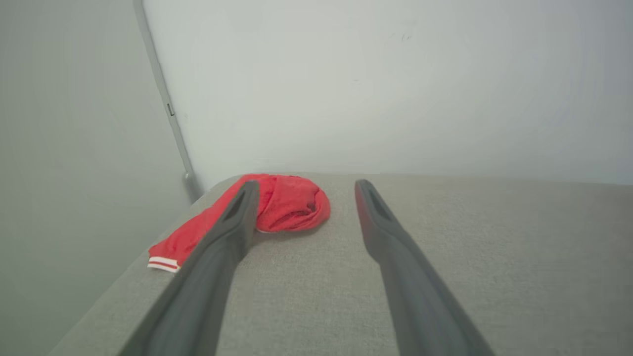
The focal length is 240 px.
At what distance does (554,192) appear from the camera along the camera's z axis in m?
0.382

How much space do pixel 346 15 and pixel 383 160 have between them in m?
0.366

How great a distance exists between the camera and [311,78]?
1.994ft

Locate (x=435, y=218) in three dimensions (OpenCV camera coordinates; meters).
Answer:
(0.169, 0.067, 0.335)

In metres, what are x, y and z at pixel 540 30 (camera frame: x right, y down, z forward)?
(0.476, -0.295, 0.477)

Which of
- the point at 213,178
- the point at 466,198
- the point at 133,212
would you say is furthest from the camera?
the point at 213,178

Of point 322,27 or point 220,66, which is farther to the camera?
point 220,66

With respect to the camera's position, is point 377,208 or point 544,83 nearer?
point 377,208

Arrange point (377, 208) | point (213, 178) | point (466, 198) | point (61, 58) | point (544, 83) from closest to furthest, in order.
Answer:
1. point (377, 208)
2. point (466, 198)
3. point (61, 58)
4. point (544, 83)
5. point (213, 178)

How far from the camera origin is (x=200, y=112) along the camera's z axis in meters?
0.710

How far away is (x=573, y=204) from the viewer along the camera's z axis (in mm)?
344

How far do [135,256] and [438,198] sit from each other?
728mm

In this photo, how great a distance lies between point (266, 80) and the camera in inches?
24.84

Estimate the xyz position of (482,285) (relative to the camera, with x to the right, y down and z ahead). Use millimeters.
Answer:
(170, 117, 238)

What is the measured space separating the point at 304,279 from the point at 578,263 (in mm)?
305

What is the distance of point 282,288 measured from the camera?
0.256 meters

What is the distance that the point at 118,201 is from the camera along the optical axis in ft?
1.856

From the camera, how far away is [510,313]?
0.212 m

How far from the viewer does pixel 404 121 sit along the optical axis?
61.0 cm

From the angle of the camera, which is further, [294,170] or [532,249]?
[294,170]

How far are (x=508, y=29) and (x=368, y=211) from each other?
64.2 centimetres

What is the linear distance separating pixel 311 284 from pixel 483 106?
1.885 feet

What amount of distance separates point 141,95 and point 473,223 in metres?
0.768
